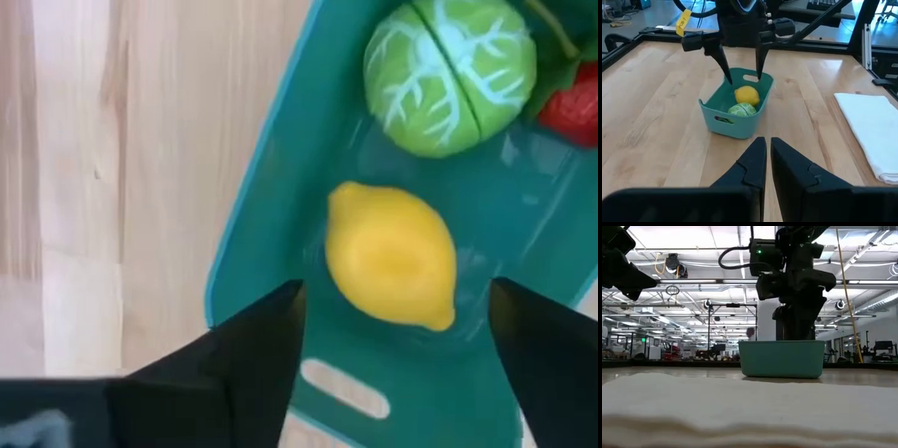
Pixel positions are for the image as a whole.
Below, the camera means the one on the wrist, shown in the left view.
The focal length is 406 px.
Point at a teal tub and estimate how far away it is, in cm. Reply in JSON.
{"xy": [269, 250], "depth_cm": 14.4}
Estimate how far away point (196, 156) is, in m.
0.17
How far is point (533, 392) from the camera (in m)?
0.08
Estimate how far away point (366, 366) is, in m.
0.15
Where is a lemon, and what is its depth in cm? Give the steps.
Position in the image: (391, 260)
Opposite edges: (388, 321), (395, 188)
Apparent size = sqrt((395 - 388)^2 + (321 - 188)^2) = 133 px
Real size: about 4.3 cm
Depth = focal length * real size / apparent size = 406 * 4.3 / 133 = 13.1 cm
